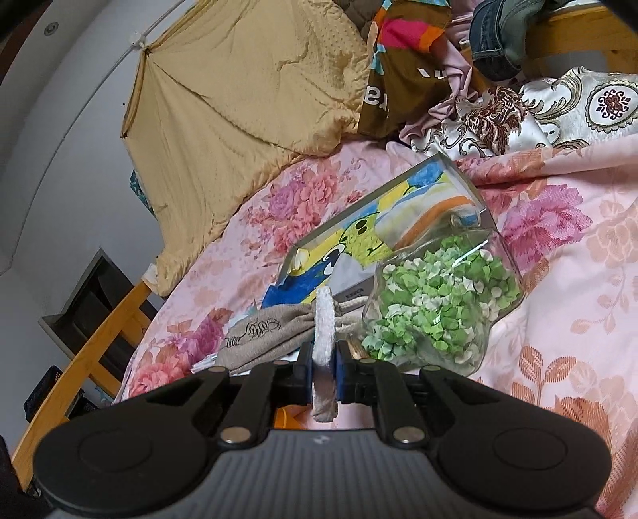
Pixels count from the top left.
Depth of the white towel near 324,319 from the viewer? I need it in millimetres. Around 137 millimetres
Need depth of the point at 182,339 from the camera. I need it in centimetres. Around 56.0 centimetres
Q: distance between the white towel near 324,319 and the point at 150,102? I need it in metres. Around 1.571 metres
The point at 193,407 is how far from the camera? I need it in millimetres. Around 64 millimetres
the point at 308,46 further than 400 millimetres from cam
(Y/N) Y
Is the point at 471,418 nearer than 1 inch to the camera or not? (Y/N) N
